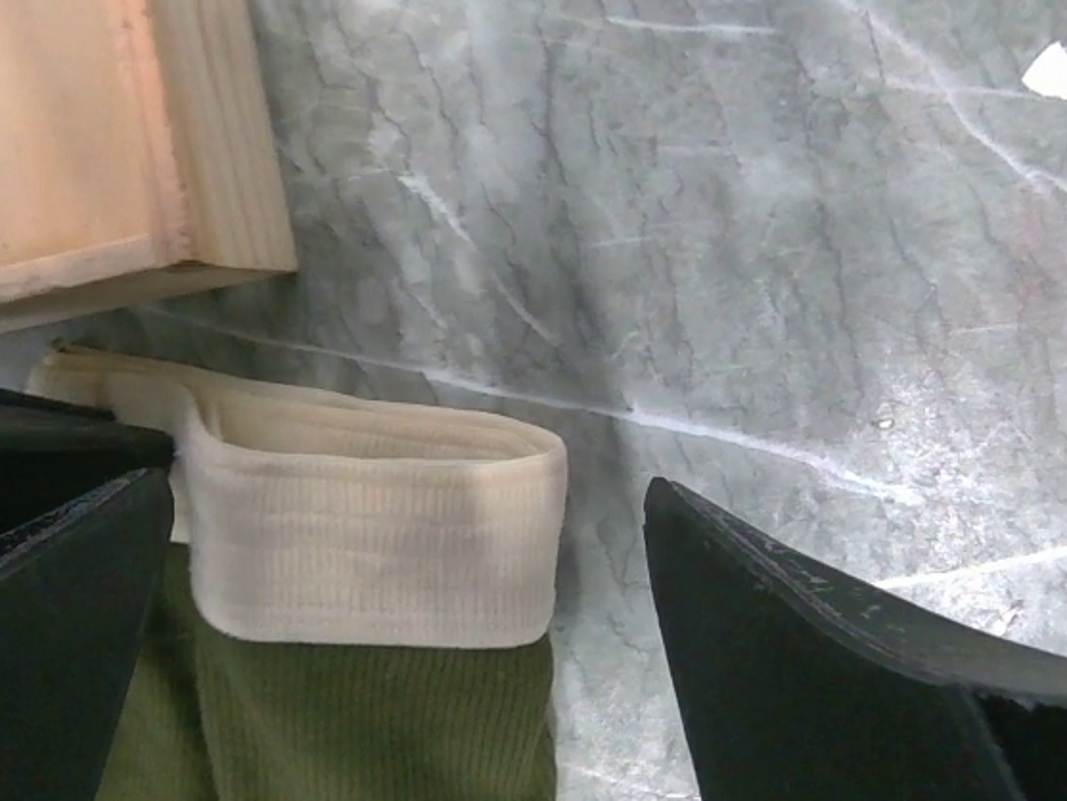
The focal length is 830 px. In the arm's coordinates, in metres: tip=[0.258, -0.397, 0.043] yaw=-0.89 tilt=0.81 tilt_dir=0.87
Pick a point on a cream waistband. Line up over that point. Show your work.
Cream waistband: pixel (370, 512)
Going straight down, the gripper lands at: (407, 492)
Error right in the image ≈ -0.007 m
Error up in the image ≈ -0.004 m
Image right, in the arm's axes = (cos(yaw), sin(yaw)) = (cos(-0.89), sin(-0.89)) = (0.629, -0.777)
Image up, in the arm's axes = (-sin(yaw), cos(yaw)) = (0.777, 0.629)
Move = error right × image right + error up × image up = -0.007 × (0.629, -0.777) + (-0.004) × (0.777, 0.629) = (-0.008, 0.003) m
New position = tip + move = (0.258, -0.397) + (-0.008, 0.003) = (0.250, -0.394) m
Distance to move = √((-0.008)² + 0.003²) = 0.009 m
Lined up already (within 0.02 m)? 0.009 < 0.02, so yes
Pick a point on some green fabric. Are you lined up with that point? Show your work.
Green fabric: pixel (295, 748)
Going straight down, the gripper lands at: (407, 492)
Error right in the image ≈ -0.022 m
Error up in the image ≈ -0.053 m
Image right, in the arm's axes = (cos(yaw), sin(yaw)) = (cos(-0.89), sin(-0.89)) = (0.629, -0.777)
Image up, in the arm's axes = (-sin(yaw), cos(yaw)) = (0.777, 0.629)
Move = error right × image right + error up × image up = -0.022 × (0.629, -0.777) + (-0.053) × (0.777, 0.629) = (-0.055, -0.016) m
New position = tip + move = (0.258, -0.397) + (-0.055, -0.016) = (0.203, -0.413) m
Distance to move = √((-0.055)² + (-0.016)²) = 0.057 m
Lined up (within 0.02 m)? 0.057 ≥ 0.02, so no
